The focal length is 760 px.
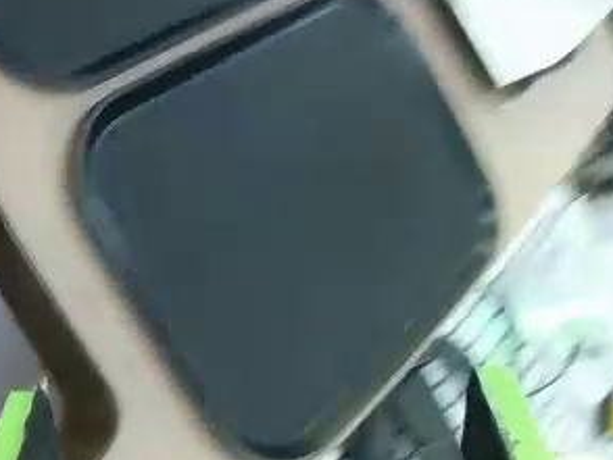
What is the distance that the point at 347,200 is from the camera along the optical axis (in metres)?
0.549

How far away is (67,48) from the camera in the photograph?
44.2cm

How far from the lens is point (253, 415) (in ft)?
1.508

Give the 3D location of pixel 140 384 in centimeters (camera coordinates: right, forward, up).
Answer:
(-9.6, 43.7, -9.3)

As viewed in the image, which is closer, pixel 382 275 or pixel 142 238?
pixel 142 238

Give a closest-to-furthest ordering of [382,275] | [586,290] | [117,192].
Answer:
[117,192] → [382,275] → [586,290]

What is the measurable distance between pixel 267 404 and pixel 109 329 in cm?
11.1

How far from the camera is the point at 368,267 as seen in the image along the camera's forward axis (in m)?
0.549

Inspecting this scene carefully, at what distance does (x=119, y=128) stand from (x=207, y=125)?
6.4cm

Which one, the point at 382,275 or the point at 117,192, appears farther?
the point at 382,275

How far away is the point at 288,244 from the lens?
0.506 m

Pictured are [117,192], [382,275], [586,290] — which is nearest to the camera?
[117,192]

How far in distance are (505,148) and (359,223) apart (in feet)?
0.654

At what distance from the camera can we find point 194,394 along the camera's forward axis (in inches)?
17.72

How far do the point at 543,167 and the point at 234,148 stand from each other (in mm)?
340

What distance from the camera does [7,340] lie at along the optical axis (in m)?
0.381

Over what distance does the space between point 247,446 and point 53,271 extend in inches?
6.25

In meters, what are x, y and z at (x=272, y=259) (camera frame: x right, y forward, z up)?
(-0.022, 0.496, -0.019)

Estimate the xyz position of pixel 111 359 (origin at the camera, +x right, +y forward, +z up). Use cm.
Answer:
(-11.2, 42.9, -7.7)

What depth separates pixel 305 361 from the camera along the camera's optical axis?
0.494m

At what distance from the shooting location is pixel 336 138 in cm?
55.8

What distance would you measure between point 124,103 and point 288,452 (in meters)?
0.242
